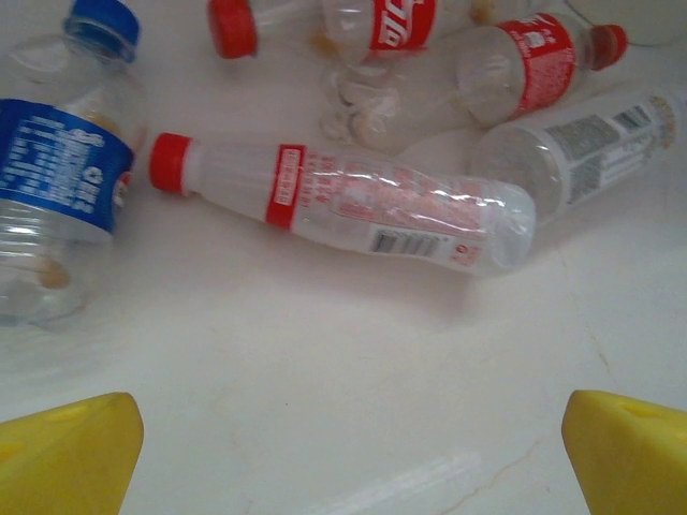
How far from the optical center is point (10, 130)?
0.16m

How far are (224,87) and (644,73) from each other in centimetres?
37.2

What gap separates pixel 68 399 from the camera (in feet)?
0.66

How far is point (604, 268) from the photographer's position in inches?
12.62

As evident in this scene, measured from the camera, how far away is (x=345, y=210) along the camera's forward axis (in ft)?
0.69

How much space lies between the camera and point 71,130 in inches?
6.72

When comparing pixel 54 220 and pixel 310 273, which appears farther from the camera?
pixel 310 273

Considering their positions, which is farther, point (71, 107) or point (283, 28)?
point (283, 28)

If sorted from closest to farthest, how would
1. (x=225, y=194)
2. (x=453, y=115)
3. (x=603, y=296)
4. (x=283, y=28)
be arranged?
(x=225, y=194), (x=283, y=28), (x=453, y=115), (x=603, y=296)

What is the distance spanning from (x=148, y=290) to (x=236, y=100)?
12.3cm

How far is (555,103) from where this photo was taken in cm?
28.3

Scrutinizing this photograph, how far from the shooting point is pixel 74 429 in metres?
0.07

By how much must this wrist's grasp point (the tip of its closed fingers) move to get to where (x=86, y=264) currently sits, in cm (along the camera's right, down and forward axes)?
(-11.2, -3.2, 8.5)

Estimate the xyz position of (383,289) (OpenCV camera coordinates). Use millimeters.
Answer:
(24, 20, 261)

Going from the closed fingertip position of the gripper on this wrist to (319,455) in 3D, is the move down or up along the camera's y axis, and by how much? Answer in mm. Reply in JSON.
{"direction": "down", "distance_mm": 74}

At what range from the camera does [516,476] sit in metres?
0.27

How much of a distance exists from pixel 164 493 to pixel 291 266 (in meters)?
0.13

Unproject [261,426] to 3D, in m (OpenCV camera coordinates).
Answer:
(-0.044, 0.091, 0.225)

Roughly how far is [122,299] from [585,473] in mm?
210

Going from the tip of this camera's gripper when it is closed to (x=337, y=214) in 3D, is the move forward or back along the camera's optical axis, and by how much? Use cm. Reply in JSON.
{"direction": "forward", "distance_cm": 11.9}

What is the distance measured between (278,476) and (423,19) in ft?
0.90

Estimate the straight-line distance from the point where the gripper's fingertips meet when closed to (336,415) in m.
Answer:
0.15

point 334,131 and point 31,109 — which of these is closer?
point 31,109

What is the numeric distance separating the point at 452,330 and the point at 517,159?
0.11 metres

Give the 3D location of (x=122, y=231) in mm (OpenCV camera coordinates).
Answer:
(-117, -14, 222)

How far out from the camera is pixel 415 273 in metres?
0.27

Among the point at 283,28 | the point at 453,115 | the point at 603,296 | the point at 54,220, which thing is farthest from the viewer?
the point at 603,296
